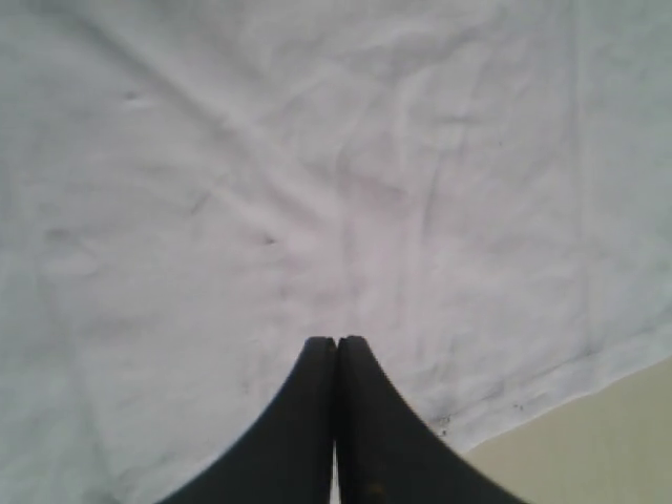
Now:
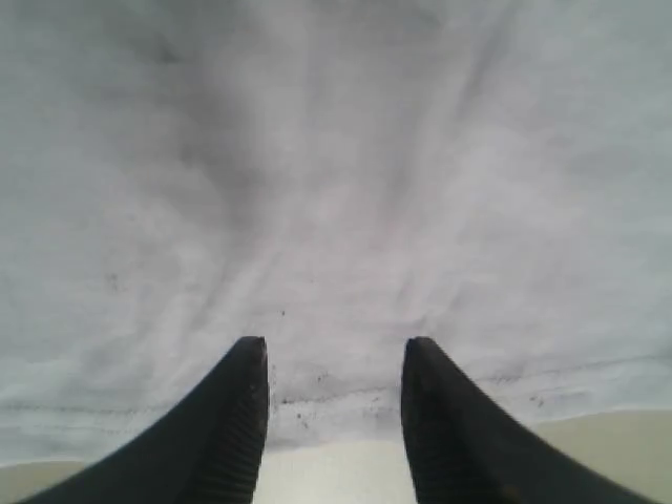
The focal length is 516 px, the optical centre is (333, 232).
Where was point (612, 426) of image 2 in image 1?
[571, 414]
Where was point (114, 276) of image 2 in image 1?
[249, 381]
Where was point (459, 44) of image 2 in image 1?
[415, 204]
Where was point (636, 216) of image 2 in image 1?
[534, 272]
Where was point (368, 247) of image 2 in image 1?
[393, 326]
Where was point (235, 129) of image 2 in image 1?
[309, 274]
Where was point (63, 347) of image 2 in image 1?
[219, 440]
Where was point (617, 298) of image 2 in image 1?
[542, 324]
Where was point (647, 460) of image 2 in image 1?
[603, 435]
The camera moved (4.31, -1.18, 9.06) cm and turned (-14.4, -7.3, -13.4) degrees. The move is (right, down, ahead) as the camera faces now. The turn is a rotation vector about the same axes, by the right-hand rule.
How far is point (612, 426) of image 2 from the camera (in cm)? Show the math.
Same point in image 1: (571, 414)
Lens distortion: small
Without the rotation = (571, 414) rotated by (14.4, 7.3, 13.4) degrees = (601, 341)
Parallax in y = 341 − 426 = -85 px
Pixels from centre = 341 − 232 = 109 px
Depth = (focal length × move down − pixels from centre × move ahead) ÷ parallax = (516 × (-1.18) − 109 × 9.06) ÷ (-85) = (-608.88 − 987.54) ÷ (-85) = -1596.42 ÷ (-85) = 18.8 cm
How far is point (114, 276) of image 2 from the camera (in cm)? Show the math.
Same point in image 1: (249, 381)
Lens distortion: small
Without the rotation = (249, 381) rotated by (14.4, 7.3, 13.4) degrees = (301, 233)
Parallax in x = 301 − 114 = 187 px
Pixels from centre = 301 − 333 = -32 px
Depth = (focal length × move right − pixels from centre × move ahead) ÷ parallax = (516 × 4.31 − (-32) × 9.06) ÷ 187 = (2223.96 − (-289.92)) ÷ 187 = 2513.88 ÷ 187 = 13.4 cm
